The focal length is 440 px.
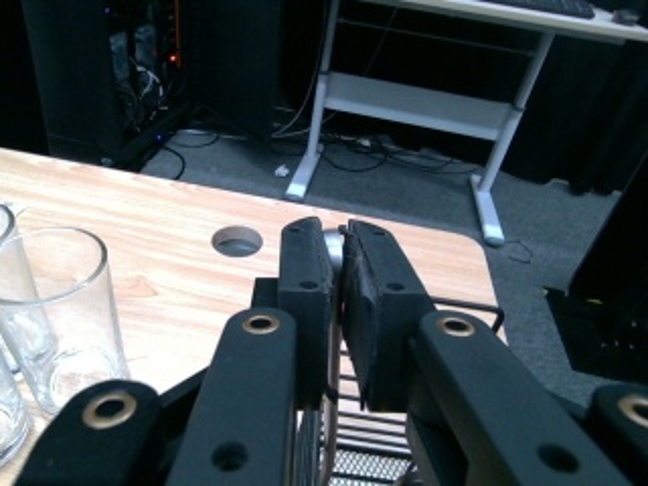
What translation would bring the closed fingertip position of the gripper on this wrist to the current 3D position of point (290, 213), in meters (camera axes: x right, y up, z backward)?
(-0.039, 0.041, -0.367)

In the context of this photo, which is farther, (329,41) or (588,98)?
(588,98)

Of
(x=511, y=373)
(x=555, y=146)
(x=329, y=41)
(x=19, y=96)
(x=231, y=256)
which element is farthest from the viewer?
(x=555, y=146)

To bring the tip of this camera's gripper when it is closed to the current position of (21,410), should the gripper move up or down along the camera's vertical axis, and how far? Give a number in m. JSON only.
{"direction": "down", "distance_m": 0.089}

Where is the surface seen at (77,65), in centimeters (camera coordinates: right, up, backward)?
(-79.3, 57.2, -135.9)

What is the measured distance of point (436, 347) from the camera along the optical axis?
0.226 feet

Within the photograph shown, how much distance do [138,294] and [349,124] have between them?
6.138 ft

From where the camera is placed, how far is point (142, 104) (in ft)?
5.45

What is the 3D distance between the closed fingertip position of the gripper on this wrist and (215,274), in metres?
0.29

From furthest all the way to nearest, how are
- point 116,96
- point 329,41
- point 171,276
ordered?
1. point 329,41
2. point 116,96
3. point 171,276

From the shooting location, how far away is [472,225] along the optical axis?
167.8cm

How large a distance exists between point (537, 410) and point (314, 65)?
1.97m

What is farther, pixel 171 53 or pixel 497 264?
pixel 171 53

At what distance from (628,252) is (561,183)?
1.00m

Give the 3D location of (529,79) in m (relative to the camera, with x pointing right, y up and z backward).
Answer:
(0.711, 0.566, -1.567)

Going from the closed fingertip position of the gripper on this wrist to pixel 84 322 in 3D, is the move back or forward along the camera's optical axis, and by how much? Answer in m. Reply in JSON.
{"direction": "forward", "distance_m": 0.113}

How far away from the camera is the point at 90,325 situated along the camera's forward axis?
0.23 m

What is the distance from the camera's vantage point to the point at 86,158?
1.56m

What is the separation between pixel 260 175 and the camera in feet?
5.74

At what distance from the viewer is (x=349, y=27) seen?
171.7cm

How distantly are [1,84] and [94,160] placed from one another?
15.00 inches

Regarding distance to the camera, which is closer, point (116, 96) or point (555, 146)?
point (116, 96)

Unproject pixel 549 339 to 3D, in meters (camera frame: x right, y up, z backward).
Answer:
(0.629, -0.269, -1.264)

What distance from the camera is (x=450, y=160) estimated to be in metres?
2.09

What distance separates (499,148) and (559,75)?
1.277ft

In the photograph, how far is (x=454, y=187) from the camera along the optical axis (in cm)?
189.6

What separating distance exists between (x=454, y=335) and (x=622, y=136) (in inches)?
85.47
